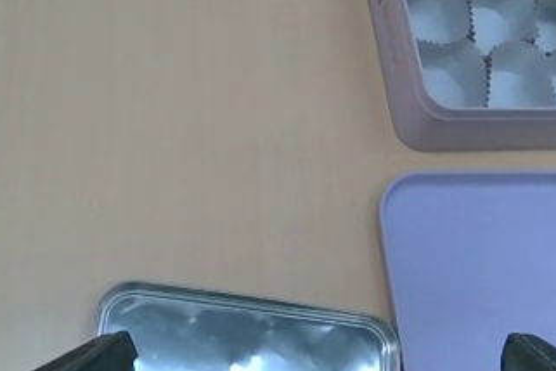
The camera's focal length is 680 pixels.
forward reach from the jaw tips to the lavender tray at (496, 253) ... 23 centimetres.
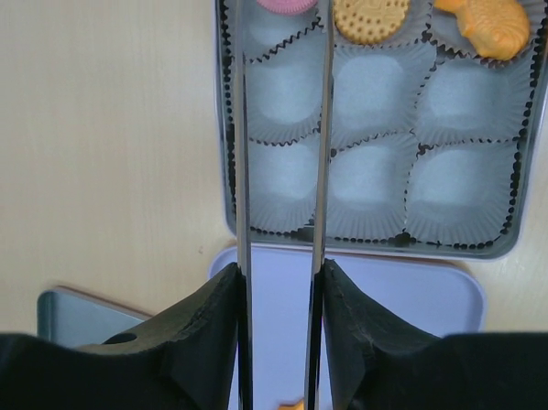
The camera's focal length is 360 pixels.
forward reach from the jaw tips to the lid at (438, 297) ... 6 centimetres.
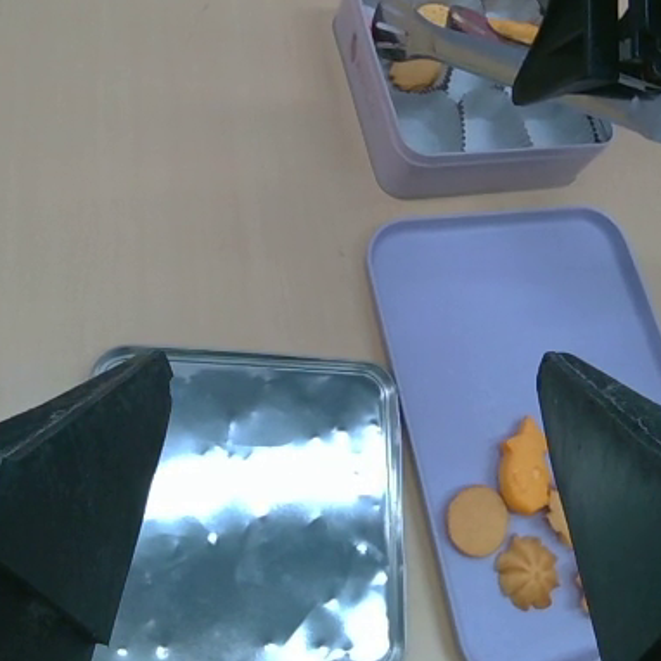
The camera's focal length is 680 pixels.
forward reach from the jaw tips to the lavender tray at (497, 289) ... 23 centimetres.
